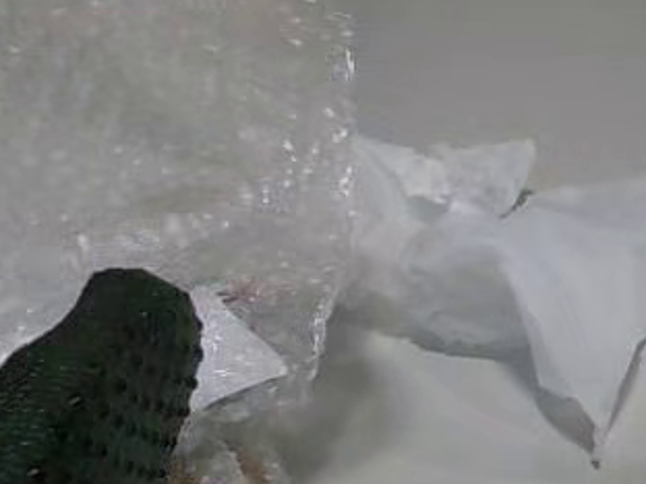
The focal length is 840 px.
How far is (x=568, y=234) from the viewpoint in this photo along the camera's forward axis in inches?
7.86

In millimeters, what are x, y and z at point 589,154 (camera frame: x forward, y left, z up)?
(296, -97, 32)

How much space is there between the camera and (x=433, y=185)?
0.256 m

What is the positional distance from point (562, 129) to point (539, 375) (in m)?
0.159

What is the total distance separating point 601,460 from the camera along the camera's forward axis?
17.1 cm

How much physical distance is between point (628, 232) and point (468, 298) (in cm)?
4.8

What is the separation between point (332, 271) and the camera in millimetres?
164

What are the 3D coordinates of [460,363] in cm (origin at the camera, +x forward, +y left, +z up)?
(20.3, -3.4, -3.0)

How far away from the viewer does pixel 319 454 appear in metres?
0.181

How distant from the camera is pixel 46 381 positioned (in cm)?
7.4

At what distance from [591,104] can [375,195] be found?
141 mm

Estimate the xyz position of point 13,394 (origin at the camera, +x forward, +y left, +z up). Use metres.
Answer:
(0.072, 0.025, -0.012)

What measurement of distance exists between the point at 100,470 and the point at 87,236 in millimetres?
82

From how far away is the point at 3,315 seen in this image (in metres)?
0.142

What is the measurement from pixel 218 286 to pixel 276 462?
4.1cm

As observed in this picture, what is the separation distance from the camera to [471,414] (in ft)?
0.617

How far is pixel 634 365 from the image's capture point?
0.635 ft

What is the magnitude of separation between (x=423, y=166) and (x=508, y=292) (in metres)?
0.082
